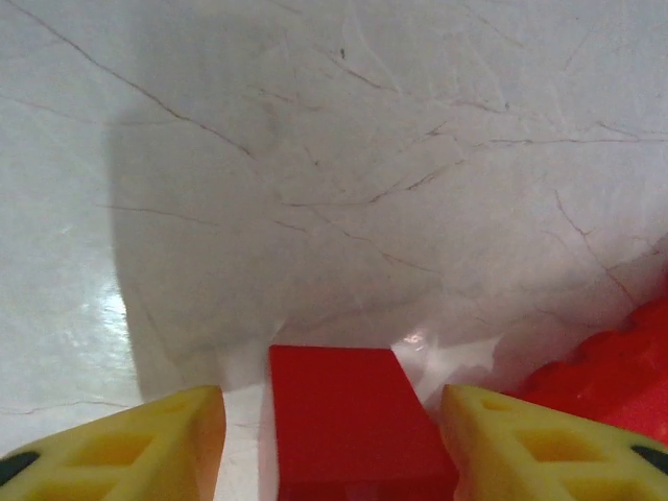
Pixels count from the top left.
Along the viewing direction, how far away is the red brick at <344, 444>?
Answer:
7.0 cm
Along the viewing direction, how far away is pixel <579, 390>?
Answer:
9.7 cm
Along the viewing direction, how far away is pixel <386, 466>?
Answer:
6.6 cm
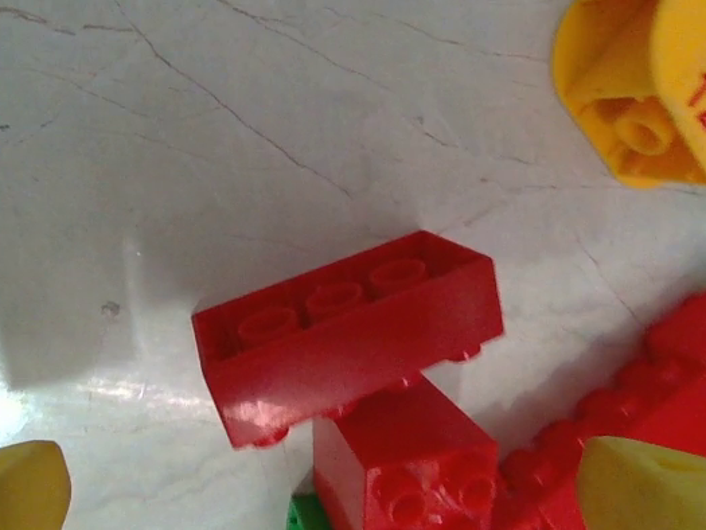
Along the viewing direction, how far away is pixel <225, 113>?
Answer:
11.6 cm
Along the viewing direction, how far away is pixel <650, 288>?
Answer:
17.5 cm
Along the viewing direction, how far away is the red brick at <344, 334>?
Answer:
10.5 cm
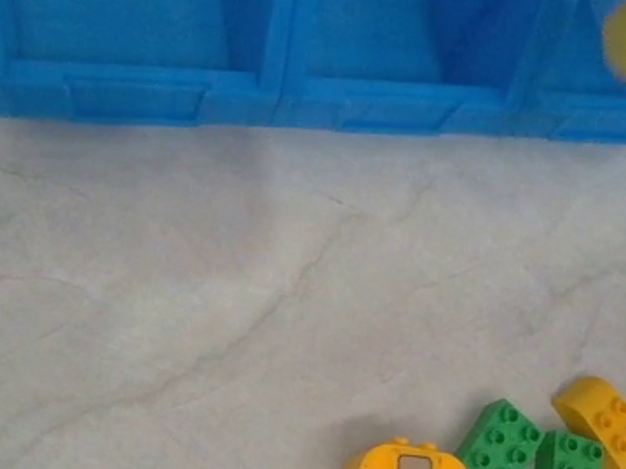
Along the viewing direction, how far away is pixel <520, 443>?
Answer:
37.5 cm
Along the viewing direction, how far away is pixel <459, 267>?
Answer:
43.6 cm
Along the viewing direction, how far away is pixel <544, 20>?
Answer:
40.0 cm
